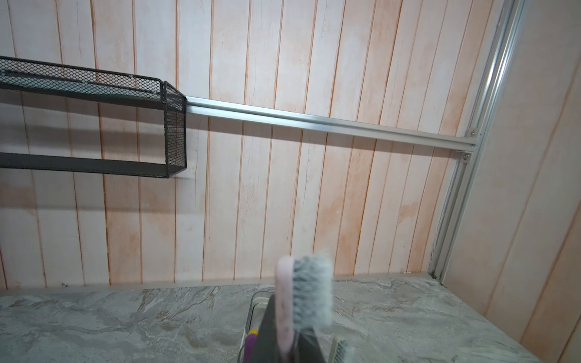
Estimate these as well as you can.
Prompt: Pixel [314, 138] is how far from pixel [483, 330]?
Options: 53 cm | 38 cm | 27 cm
Response: 53 cm

Prompt: Depth to pixel [314, 138], please.
Options: 106 cm | 49 cm
Response: 49 cm

Prompt: between pixel [488, 269] and pixel [483, 330] which is further from camera
Options: pixel [488, 269] | pixel [483, 330]
Response: pixel [488, 269]

Prompt: Can you tell how far pixel [388, 276] is from the camera?
Options: 58 cm | 89 cm
Response: 58 cm

Prompt: distance pixel [388, 276] and pixel [504, 77]
Options: 105 cm | 56 cm
Response: 56 cm

Prompt: I want the one farther from the camera, pixel [504, 77] or pixel [80, 292].
Options: pixel [504, 77] | pixel [80, 292]
Response: pixel [504, 77]

Prompt: If I'm looking through this camera, how far away is pixel [452, 61]?
Options: 34 cm | 52 cm
Response: 52 cm

Prompt: What's the spatial distance between pixel [452, 61] and pixel [80, 292]?
Options: 358 cm | 98 cm | 188 cm | 683 cm
Response: 98 cm

